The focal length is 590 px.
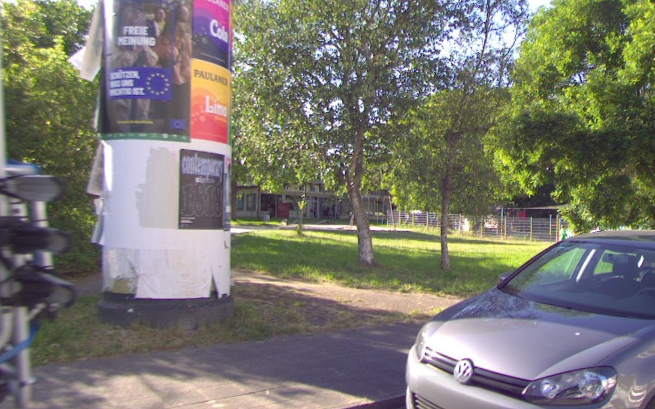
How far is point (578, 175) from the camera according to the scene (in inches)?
567

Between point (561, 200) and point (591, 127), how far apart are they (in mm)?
2395

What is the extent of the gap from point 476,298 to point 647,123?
1072 cm

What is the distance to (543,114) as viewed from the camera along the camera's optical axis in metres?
14.2

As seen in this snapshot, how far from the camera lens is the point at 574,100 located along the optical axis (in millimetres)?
15407

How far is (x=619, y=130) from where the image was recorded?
1324 centimetres

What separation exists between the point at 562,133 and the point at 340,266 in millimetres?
6223

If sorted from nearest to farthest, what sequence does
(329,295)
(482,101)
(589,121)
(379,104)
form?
(329,295)
(379,104)
(482,101)
(589,121)

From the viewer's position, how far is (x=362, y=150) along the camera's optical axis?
13.6 metres

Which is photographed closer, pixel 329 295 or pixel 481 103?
pixel 329 295

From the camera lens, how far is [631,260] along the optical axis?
493 centimetres

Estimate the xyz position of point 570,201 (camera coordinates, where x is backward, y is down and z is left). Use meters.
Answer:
(-14.85, -0.08, -6.35)

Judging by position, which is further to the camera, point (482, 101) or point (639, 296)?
point (482, 101)

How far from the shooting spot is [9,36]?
1.99m

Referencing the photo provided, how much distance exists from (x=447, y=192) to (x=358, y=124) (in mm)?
3203

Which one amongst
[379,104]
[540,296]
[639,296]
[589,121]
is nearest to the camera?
[540,296]

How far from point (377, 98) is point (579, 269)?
688 cm

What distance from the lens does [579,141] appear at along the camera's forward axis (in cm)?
1419

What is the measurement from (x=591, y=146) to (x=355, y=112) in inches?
246

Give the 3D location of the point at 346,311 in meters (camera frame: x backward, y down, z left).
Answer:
(-7.93, 1.38, -0.28)

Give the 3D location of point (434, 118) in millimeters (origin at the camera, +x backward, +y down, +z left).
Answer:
(-13274, -1853, -2440)

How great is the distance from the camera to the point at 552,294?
13.7 ft

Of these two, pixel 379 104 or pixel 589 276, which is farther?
pixel 379 104
